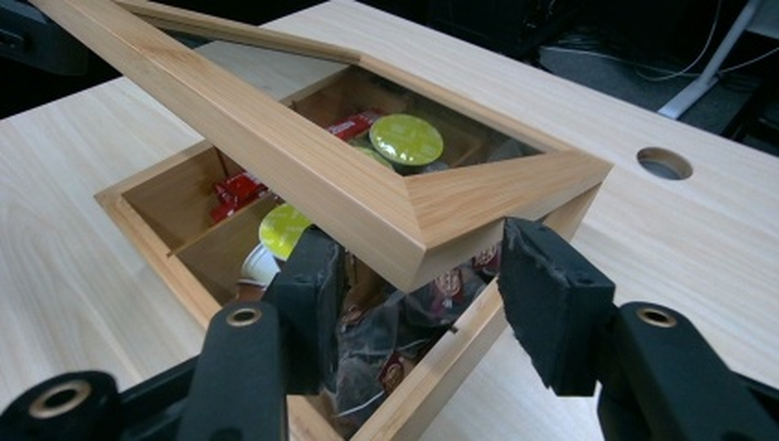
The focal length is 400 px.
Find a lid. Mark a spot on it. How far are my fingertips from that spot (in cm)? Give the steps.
Where the fingertips would meet: at (420, 243), depth ≈ 11.2 cm
Lid: at (406, 140), depth ≈ 28.3 cm
Forward = object depth − fingertip depth = 28.3 − 11.2 = 17.1 cm
Right of the fingertips ≈ 0.4 cm
Down from the fingertips ≈ -6.3 cm
Total distance = √(forward² + right² + down²) = √(17.1² + 0.4² + (-6.3)²) = 18.2 cm
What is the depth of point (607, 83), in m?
1.69
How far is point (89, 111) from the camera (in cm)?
43.9
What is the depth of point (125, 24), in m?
0.17
